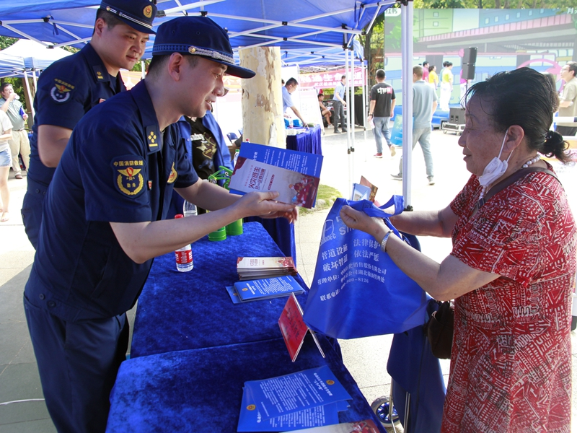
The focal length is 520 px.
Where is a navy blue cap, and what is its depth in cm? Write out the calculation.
Position in the image: (197, 42)
Opposite edges: (158, 27), (255, 73)
Span in pixels = sqrt((255 - 158)^2 + (73 - 27)^2) = 107 px
Physical span: about 28.3 cm
Distance = focal length * physical span / span in pixels = 520 * 28.3 / 107 = 137.5 cm
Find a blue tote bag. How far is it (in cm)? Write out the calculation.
Position in the image: (360, 281)
Opposite edges: (343, 198), (372, 334)
Span in pixels = sqrt((372 - 343)^2 + (334 - 198)^2) = 139 px
Physical span: about 36.1 cm
Distance = focal length * physical span / span in pixels = 520 * 36.1 / 139 = 135.1 cm
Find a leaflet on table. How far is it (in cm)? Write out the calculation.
Position in the image: (296, 392)
Opposite edges: (249, 396), (342, 385)
Span in pixels = sqrt((342 - 249)^2 + (396 - 385)^2) = 94 px
Physical span: about 21.5 cm
Distance = focal length * physical span / span in pixels = 520 * 21.5 / 94 = 118.9 cm
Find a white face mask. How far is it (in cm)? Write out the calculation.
Position in the image: (495, 167)
Opposite edges: (485, 185), (508, 128)
Span in pixels = sqrt((508 - 485)^2 + (185 - 128)^2) = 61 px
Physical span: about 15.2 cm
Distance = focal length * physical span / span in pixels = 520 * 15.2 / 61 = 129.6 cm
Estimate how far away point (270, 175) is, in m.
1.534
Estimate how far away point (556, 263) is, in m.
1.214
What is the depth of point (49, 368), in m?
1.471
